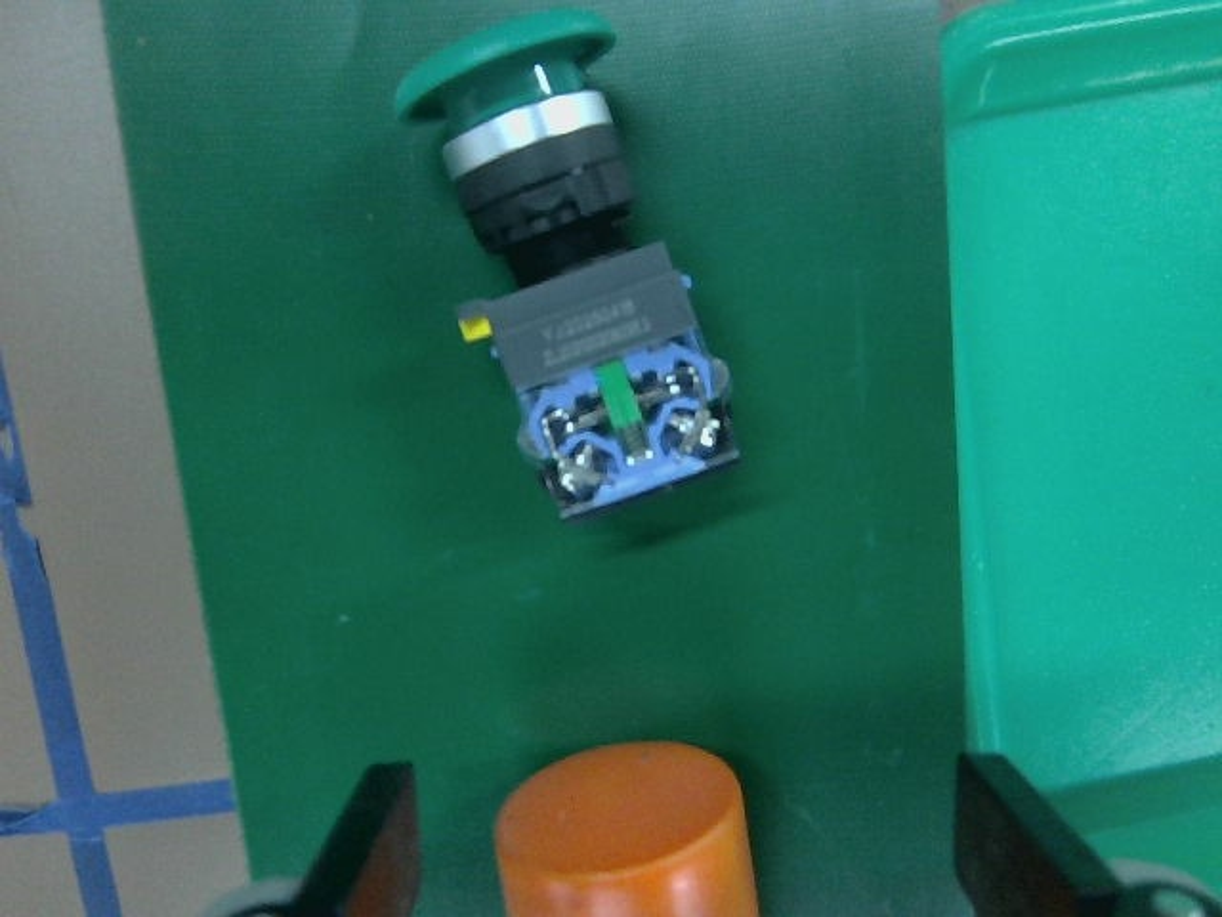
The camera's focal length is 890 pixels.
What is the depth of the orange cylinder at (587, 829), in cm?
15.9
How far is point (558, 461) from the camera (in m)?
0.15
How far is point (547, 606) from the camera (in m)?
0.17
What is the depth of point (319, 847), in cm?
17.5
